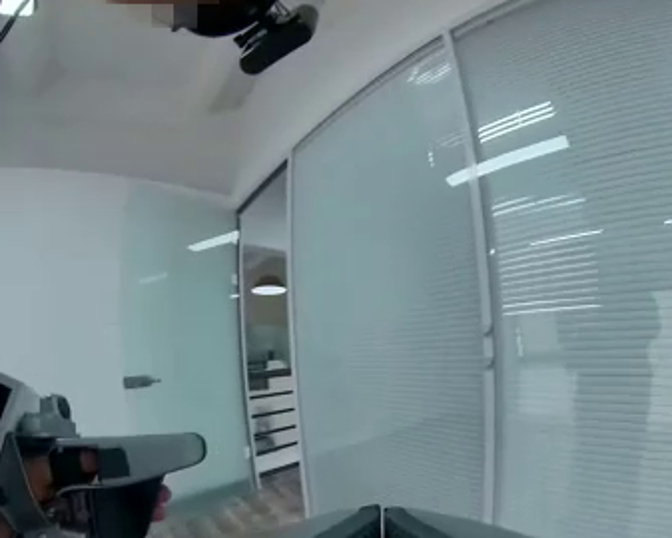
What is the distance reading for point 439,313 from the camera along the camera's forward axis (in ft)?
2.86

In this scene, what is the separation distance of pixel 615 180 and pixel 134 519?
0.97 meters

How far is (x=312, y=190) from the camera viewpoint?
1566 mm

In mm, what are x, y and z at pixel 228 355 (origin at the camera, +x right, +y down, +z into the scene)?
(-804, 602, 2123)

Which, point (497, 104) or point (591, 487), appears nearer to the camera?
point (591, 487)

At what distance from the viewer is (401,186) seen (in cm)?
107.5

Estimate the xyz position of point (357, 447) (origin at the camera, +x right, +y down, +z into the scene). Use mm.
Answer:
(76, 716, 1073)

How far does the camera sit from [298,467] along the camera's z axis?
2150 mm

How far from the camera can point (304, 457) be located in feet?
4.54

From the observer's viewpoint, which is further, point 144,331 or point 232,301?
point 232,301

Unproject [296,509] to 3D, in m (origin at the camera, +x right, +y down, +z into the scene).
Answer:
(-0.302, 1.463, 1.493)

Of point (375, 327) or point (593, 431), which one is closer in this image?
point (593, 431)

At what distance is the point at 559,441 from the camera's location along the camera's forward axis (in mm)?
519

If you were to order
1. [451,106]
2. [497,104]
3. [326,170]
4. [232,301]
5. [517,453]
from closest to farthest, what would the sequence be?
[517,453] → [497,104] → [451,106] → [326,170] → [232,301]

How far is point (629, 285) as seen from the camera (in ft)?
1.58

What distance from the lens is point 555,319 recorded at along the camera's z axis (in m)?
0.60

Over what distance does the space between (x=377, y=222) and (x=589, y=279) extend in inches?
29.22

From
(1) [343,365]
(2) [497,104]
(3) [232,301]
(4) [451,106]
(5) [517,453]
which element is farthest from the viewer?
(3) [232,301]

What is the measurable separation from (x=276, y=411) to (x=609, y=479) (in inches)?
94.88

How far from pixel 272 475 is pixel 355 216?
2.07 metres

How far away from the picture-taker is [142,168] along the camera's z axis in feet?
7.68

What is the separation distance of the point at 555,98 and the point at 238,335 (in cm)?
223.9

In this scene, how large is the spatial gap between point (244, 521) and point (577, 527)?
1.76 m
